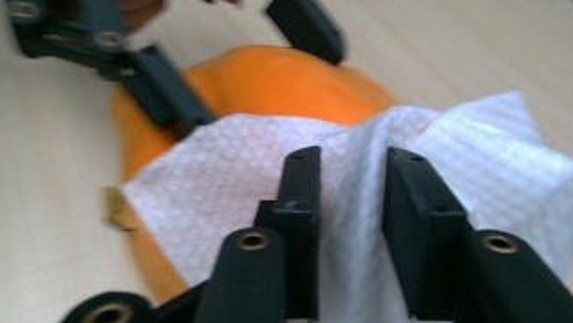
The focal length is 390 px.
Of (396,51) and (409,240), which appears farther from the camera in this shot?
(396,51)

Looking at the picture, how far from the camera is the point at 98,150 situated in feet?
0.747

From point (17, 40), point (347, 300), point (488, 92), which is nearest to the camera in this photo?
point (347, 300)

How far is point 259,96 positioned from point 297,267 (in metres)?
0.082

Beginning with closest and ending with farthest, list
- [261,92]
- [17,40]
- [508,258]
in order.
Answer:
[508,258] < [17,40] < [261,92]

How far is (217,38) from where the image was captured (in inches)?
11.98

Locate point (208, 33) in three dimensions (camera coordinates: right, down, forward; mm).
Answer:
(-60, -100, 307)

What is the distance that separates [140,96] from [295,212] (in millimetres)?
80

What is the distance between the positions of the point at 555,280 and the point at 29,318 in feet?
0.631

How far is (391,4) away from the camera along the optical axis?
37.1 centimetres

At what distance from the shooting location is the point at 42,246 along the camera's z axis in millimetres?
191

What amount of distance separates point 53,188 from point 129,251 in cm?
5.6

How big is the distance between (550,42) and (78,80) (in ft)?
1.353

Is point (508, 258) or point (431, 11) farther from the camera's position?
point (431, 11)

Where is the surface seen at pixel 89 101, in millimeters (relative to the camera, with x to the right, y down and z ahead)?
(-121, -37, 249)

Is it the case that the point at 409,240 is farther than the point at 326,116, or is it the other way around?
the point at 326,116

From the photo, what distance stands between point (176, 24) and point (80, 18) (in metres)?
0.189

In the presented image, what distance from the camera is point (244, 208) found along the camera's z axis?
10.3cm

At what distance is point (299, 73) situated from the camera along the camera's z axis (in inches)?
5.68

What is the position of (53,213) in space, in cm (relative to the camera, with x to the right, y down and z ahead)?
(-11.4, 2.6, 20.1)

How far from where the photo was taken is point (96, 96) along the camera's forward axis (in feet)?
0.829

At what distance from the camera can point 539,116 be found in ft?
0.957

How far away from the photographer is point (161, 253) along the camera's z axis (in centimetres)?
10.6
